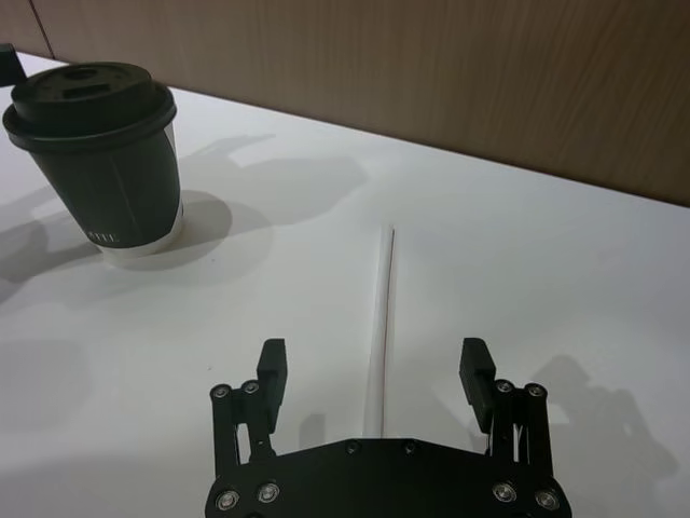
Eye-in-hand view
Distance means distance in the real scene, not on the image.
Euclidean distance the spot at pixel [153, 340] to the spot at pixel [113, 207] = 0.084 metres.
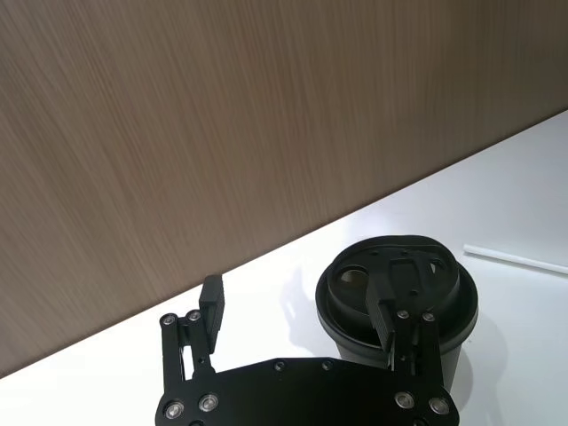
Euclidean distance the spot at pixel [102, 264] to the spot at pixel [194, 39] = 0.237 metres.
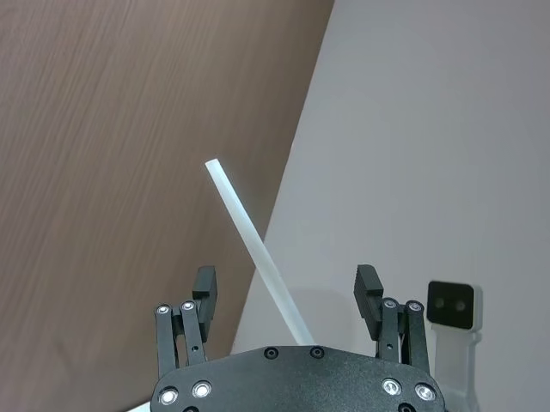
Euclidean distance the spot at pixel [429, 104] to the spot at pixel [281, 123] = 0.340 metres.
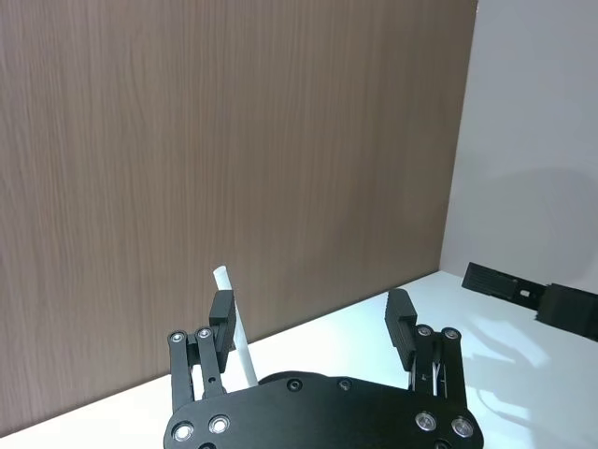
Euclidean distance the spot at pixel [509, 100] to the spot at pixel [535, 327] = 0.426 metres.
